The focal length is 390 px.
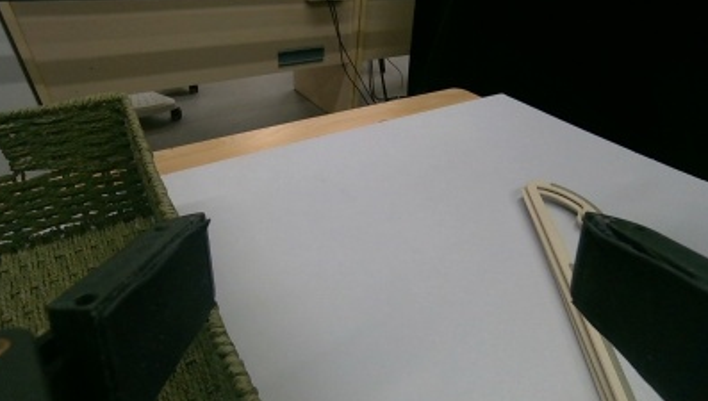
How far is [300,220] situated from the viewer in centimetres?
38.5

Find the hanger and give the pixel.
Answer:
(553, 236)

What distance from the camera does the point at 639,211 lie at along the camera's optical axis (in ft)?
1.452

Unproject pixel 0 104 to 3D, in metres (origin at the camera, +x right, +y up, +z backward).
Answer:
(-1.006, 0.275, -1.083)

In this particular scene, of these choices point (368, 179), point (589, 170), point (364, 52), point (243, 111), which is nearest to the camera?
point (368, 179)

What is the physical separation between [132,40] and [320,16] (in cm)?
68.4

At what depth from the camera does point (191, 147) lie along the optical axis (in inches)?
20.30

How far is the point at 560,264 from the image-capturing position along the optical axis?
1.153ft

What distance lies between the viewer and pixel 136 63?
1266 millimetres

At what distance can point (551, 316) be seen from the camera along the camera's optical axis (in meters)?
0.311

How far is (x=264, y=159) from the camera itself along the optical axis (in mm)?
471

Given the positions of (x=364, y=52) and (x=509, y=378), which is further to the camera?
(x=364, y=52)

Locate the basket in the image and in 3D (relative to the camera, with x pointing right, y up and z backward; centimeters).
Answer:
(63, 196), at (-24.7, 0.3, -32.3)

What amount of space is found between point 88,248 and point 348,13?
4.943ft

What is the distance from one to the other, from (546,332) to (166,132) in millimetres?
1749

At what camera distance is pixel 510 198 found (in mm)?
443

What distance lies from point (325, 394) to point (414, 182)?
0.889ft

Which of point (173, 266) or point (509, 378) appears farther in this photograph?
point (509, 378)

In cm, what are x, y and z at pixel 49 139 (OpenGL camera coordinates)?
(-23.8, 4.7, -29.7)
